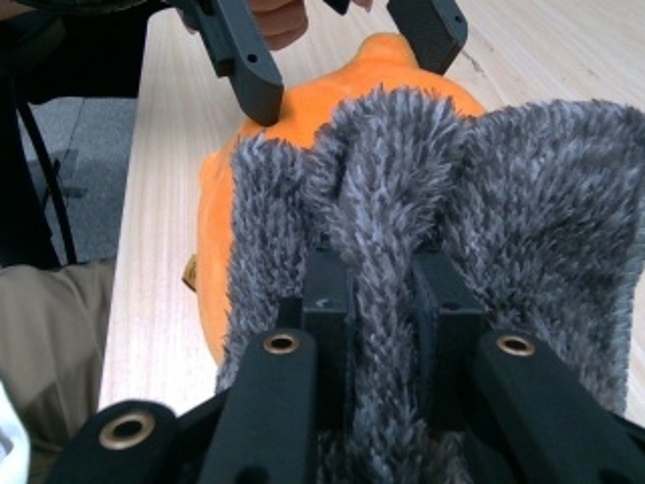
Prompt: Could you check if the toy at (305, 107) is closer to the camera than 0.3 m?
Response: yes

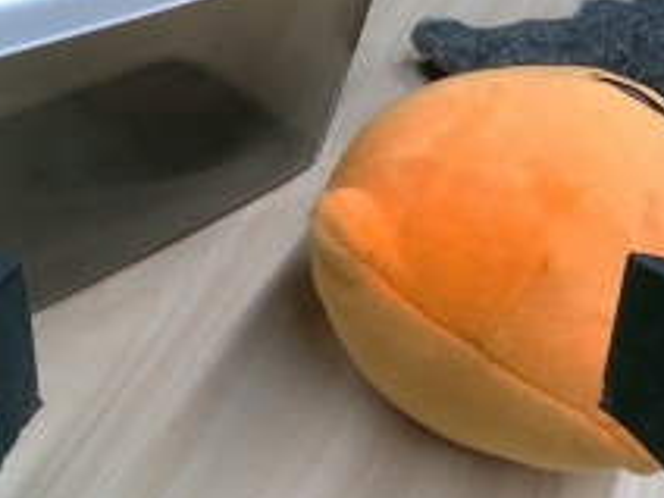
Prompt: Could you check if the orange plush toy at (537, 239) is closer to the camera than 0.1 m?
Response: no

